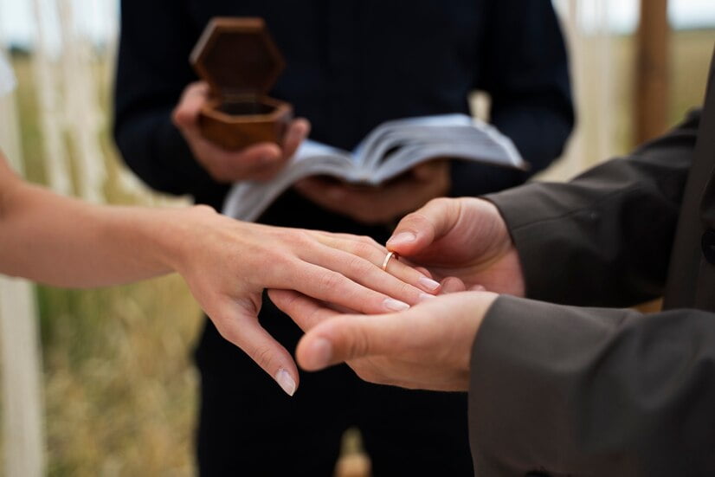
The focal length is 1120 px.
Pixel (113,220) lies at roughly 93 cm from the camera.
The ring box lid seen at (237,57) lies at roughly 103 cm from the camera.
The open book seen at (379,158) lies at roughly 104 cm from the camera.
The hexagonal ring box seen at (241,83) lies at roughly 105 cm from the camera.
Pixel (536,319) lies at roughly 72 cm from the camera.
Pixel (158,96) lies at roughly 118 cm from the camera.
